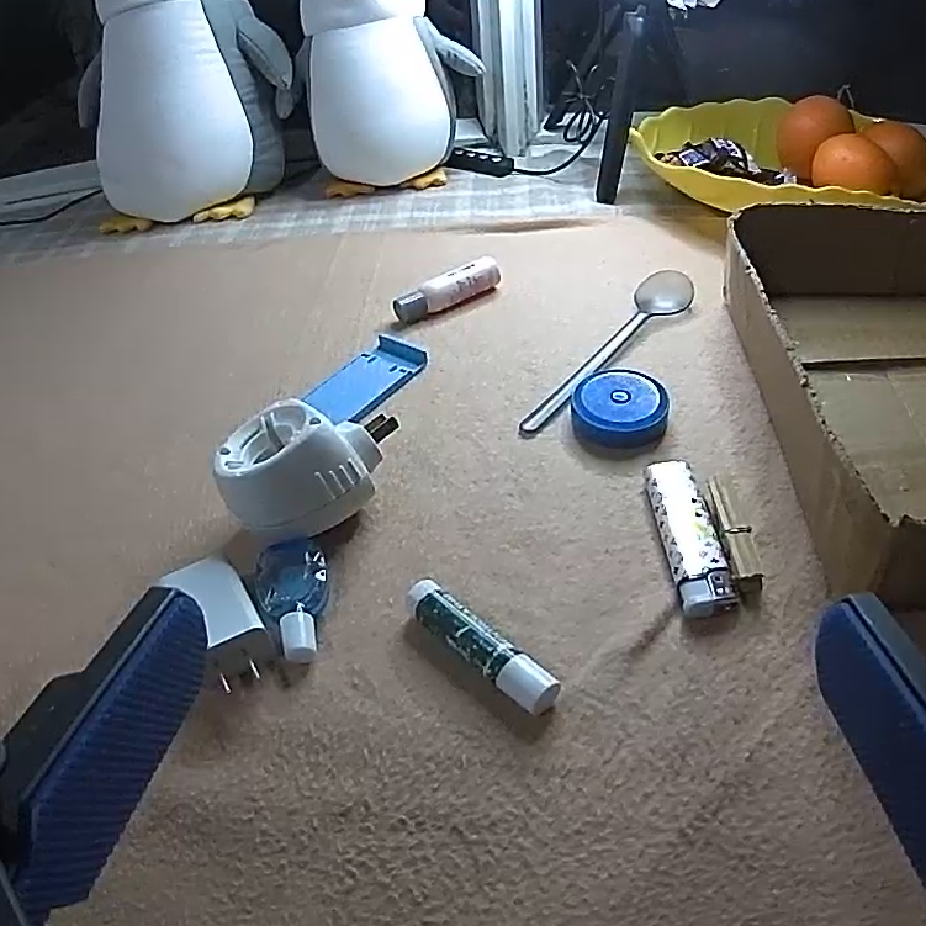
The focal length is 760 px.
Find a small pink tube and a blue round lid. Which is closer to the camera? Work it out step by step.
Small pink tube: pixel (444, 287), depth: about 46.7 cm
Blue round lid: pixel (620, 408), depth: about 37.2 cm
Compare the depths: 37.2 < 46.7
Closer: blue round lid
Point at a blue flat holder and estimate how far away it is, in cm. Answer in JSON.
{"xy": [368, 380], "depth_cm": 41.4}
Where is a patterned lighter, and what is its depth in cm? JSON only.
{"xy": [688, 538], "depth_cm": 30.7}
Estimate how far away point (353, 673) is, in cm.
27.2
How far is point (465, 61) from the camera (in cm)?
59.9
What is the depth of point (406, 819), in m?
0.223
